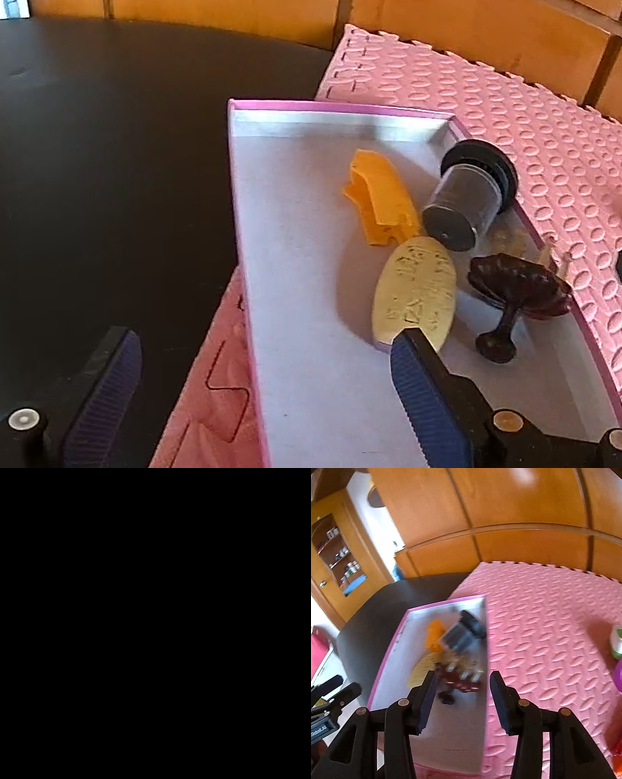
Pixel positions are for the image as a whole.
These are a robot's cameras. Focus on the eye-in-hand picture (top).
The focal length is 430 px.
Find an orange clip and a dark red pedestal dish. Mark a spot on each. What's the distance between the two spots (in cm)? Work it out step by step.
Orange clip: at (379, 195), depth ≈ 24.9 cm
Dark red pedestal dish: at (519, 296), depth ≈ 18.7 cm
Offset in the image plane ≈ 8.0 cm
Depth offset = 24.9 - 18.7 = 6.2 cm
Total distance = √(offset in the image plane² + depth offset²) = √(8.0² + 6.2²) = 10.1 cm
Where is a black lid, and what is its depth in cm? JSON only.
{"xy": [502, 165], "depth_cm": 24.1}
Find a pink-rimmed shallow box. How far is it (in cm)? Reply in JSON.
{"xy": [268, 289], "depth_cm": 22.4}
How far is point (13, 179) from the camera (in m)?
0.33
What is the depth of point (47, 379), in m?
0.21
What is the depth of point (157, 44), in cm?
52.6
